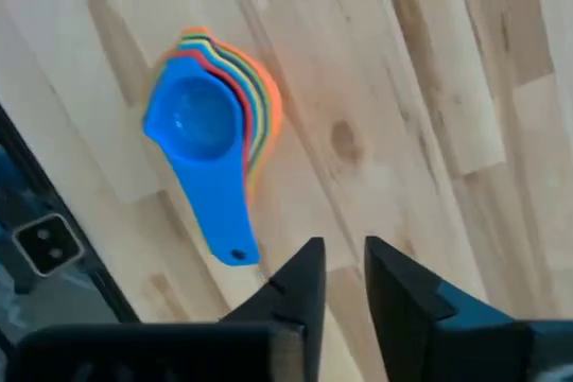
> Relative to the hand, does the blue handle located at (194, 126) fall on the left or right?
left
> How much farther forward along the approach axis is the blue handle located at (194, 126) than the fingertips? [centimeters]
11.0
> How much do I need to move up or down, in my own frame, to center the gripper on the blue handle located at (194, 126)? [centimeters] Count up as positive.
2.0
